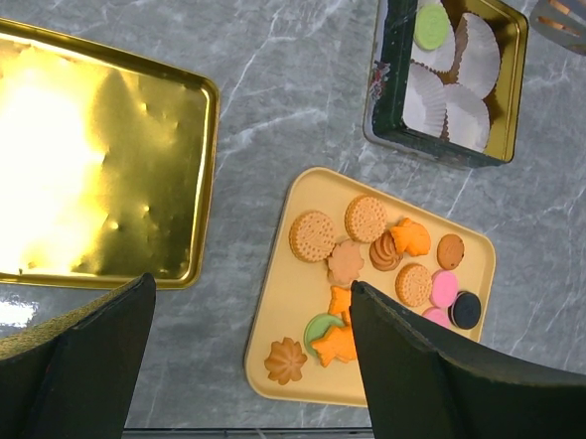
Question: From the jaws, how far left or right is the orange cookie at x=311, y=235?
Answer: Right by 1.8 in

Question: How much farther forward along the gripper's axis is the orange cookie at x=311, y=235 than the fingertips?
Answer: About 6.1 in

